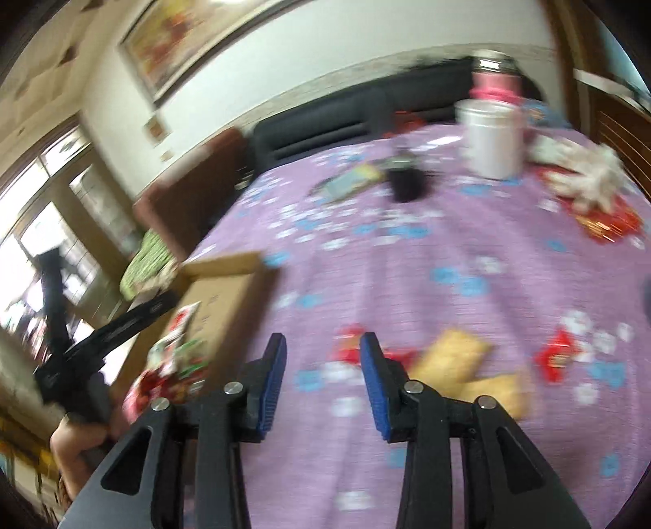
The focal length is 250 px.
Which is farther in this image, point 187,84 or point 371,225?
point 187,84

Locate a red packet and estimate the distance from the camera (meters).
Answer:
(350,348), 0.205 meters

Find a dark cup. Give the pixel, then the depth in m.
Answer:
[407, 181], 0.306 m

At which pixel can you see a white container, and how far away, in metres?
(492,138), 0.241 metres

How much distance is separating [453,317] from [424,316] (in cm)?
2.7

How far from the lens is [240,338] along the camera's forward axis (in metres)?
0.265

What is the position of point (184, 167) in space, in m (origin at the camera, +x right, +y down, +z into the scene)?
(-0.836, -0.636, 1.232)

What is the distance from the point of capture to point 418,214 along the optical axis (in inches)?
11.69

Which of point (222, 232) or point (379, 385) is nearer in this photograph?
point (379, 385)

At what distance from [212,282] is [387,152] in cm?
41.3

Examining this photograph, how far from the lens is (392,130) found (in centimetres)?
113.2

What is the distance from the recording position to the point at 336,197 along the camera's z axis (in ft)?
1.342

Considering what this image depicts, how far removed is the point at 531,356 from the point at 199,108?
2352 mm

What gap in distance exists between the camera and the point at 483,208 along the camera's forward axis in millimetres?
253

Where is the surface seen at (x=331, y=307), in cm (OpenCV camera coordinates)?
(0.8, 3.4, 25.4)

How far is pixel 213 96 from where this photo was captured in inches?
57.44

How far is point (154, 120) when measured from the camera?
1.675 metres

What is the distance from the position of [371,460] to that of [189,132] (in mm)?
2479

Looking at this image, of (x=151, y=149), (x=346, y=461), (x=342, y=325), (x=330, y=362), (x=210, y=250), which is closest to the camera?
(x=346, y=461)

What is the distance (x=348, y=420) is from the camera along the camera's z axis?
0.169m
